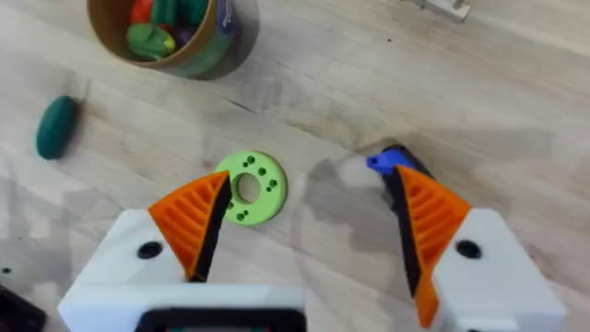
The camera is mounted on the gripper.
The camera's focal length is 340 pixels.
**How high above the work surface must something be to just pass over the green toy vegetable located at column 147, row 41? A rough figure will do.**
10cm

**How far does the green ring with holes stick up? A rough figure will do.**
2cm

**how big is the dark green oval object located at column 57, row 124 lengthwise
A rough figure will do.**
9cm

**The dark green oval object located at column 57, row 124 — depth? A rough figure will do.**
44cm

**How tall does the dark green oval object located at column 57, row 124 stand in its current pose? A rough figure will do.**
3cm

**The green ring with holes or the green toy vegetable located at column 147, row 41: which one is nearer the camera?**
the green toy vegetable

